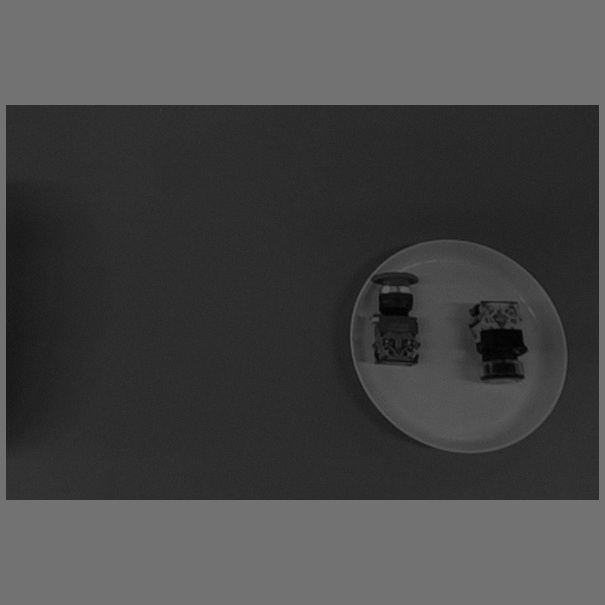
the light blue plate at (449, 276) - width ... 18.6 centimetres
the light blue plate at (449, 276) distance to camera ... 53.2 centimetres
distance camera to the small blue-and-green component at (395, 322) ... 49.2 centimetres
